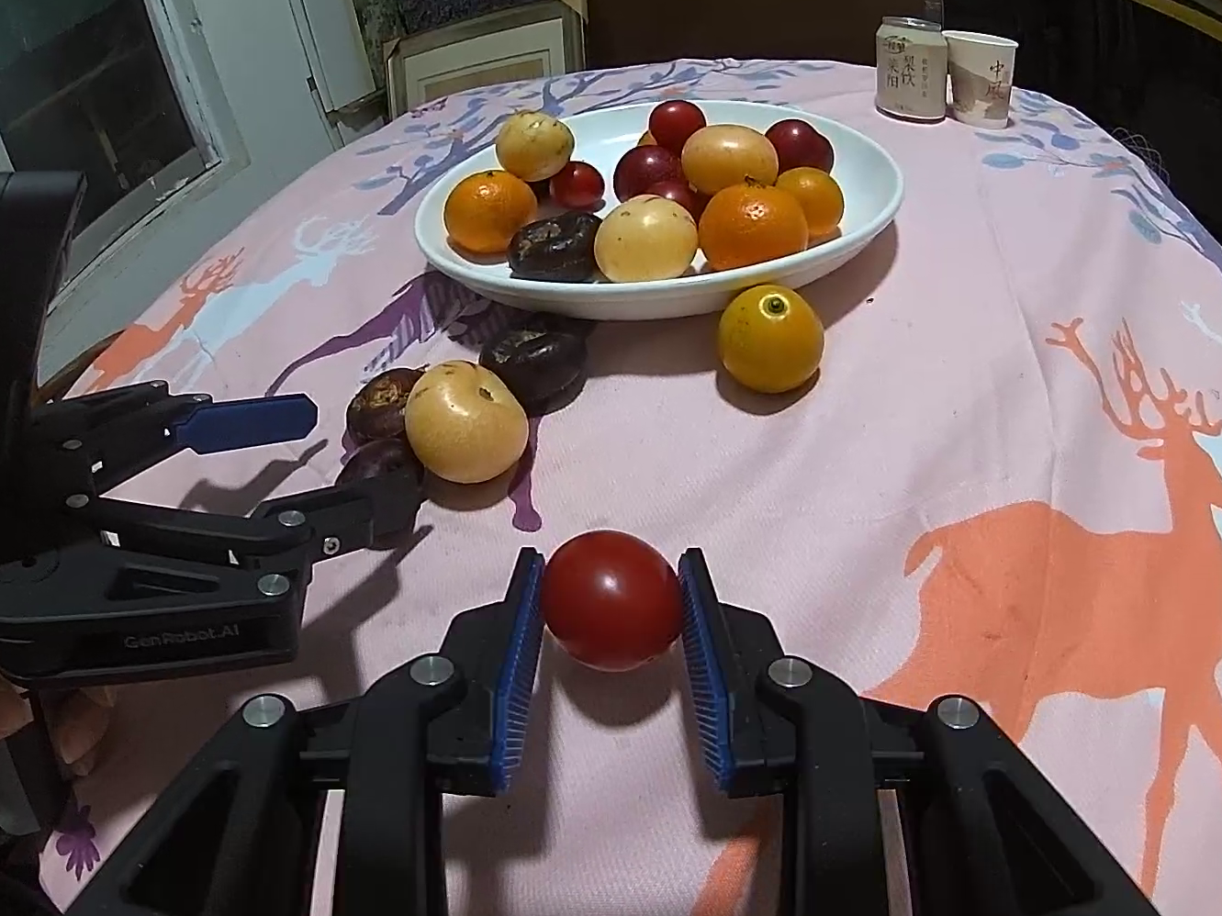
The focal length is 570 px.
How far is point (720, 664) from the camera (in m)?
0.08
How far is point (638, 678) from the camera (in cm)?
13.1
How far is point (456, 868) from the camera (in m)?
0.10
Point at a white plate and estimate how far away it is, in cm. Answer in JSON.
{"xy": [872, 184], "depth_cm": 25.3}
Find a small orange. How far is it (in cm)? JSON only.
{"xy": [749, 221], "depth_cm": 20.5}
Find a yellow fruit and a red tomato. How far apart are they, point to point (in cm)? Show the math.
Yellow fruit: pixel (770, 333), depth: about 17.3 cm
Red tomato: pixel (611, 598), depth: about 10.5 cm
Gap across the image: about 8.0 cm
Depth gap = 17.3 - 10.5 = 6.8 cm
Distance = sqrt(gap across the image^2 + depth gap^2) = sqrt(8.0^2 + 6.8^2) = 10.5 cm
